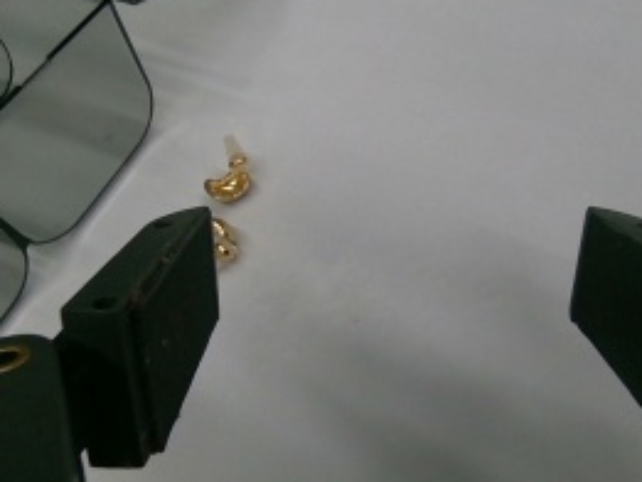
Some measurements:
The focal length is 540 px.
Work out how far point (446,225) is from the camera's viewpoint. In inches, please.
~5.7 inches
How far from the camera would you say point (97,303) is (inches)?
~2.7 inches
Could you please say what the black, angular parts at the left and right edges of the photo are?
They appear to be the jaws of the gripper that carries the camera.
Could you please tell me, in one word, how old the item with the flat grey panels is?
Unknown
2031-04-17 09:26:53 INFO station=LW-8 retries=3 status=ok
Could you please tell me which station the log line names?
The log line names station LW-8.
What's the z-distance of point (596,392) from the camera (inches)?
~4.7 inches
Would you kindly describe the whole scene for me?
A pale, smooth surface fills most of the view, with two small shiny gold pieces lying on it left of centre. Dark-edged, greyish panels sit in the upper left corner. The black jaws of a gripper come in from the left and right sides.
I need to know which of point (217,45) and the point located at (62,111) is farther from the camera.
point (217,45)
